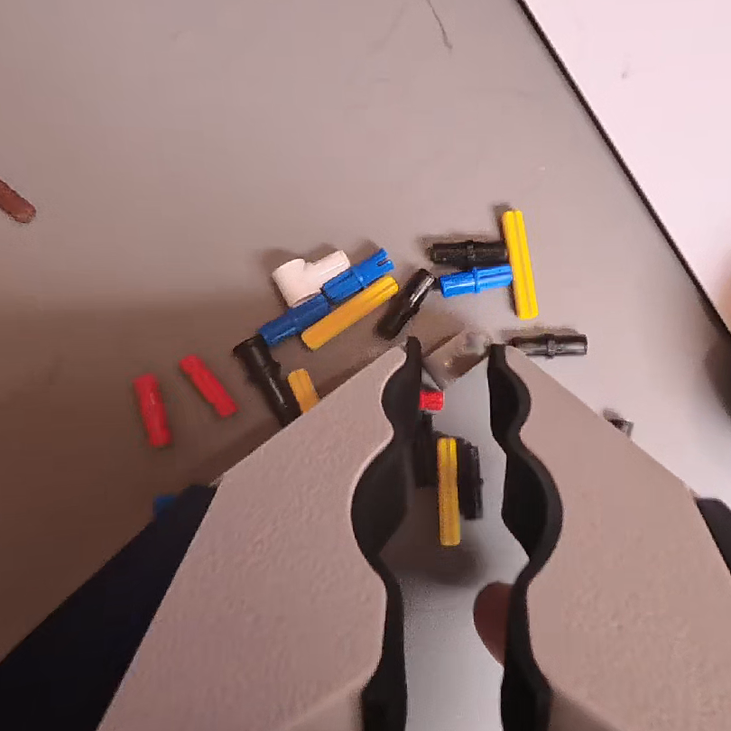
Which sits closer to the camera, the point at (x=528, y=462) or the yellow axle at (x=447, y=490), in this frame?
The point at (x=528, y=462)
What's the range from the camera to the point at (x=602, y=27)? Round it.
16 centimeters
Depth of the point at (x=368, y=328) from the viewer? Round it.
16 centimeters
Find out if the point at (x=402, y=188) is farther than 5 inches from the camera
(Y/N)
Y
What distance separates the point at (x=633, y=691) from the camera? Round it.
6 centimeters
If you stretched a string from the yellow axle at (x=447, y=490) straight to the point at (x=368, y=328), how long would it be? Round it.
4 centimeters
